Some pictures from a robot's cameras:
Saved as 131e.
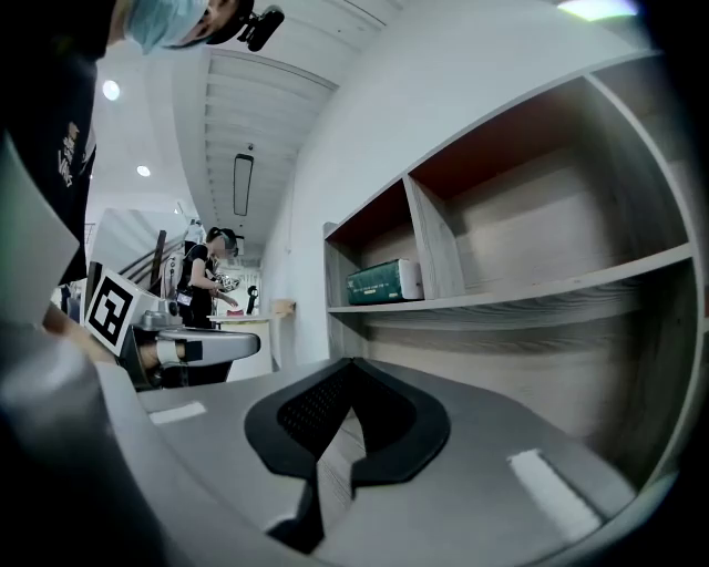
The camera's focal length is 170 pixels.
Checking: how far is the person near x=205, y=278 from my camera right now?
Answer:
38in
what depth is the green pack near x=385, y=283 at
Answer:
12in
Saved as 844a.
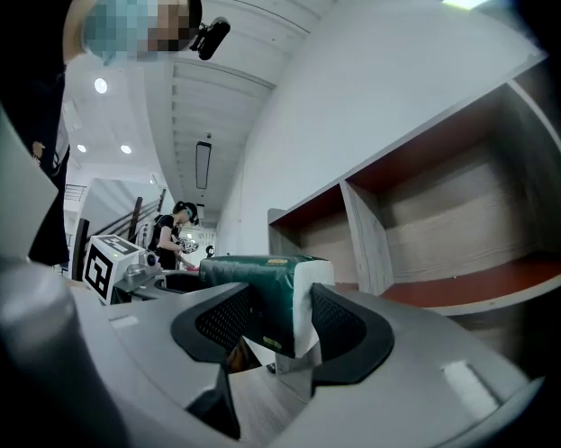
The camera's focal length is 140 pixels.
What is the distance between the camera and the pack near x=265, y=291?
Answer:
4in
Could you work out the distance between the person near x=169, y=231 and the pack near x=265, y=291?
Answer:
53in
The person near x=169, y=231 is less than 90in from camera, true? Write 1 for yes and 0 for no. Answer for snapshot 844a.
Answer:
1
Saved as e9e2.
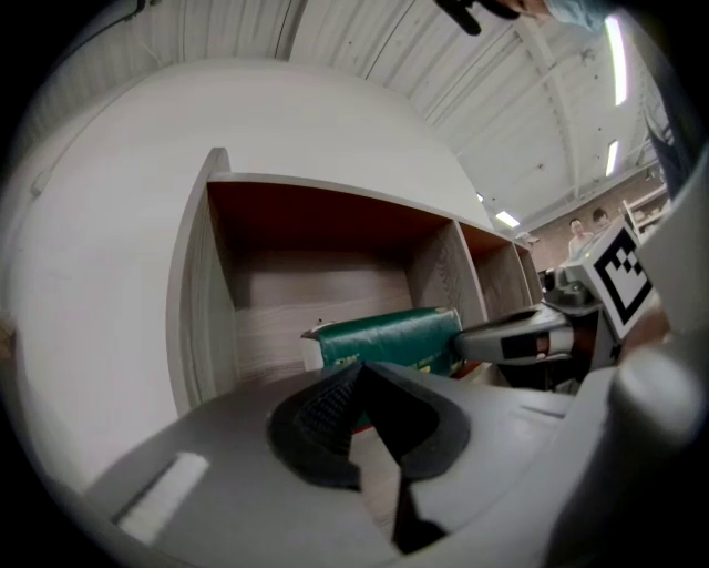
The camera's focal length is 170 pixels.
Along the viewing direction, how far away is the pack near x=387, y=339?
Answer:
5in
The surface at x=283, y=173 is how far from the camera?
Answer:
11in
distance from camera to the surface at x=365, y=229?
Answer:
9in
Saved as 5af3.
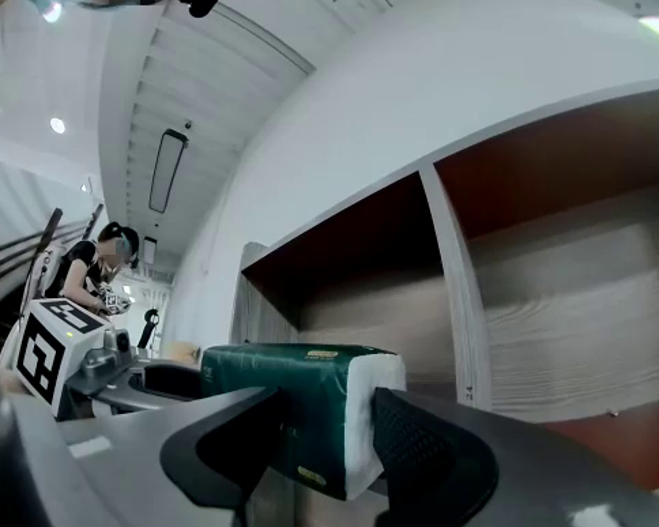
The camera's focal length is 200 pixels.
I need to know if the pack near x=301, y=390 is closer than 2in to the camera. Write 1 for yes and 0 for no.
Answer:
0
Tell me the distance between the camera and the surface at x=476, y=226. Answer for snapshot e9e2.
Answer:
10in
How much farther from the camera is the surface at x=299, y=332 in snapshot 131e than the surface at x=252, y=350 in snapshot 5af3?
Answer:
38in
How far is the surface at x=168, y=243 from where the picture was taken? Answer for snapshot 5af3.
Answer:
122in
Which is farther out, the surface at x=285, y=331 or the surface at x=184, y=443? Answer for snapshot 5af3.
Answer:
The surface at x=285, y=331
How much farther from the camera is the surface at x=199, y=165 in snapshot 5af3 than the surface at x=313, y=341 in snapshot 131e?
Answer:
40in
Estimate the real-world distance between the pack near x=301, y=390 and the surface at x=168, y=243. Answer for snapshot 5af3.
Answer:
164in
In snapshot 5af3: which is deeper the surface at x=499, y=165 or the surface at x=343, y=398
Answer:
The surface at x=499, y=165
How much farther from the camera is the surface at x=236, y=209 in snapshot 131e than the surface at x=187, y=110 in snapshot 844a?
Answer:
35in
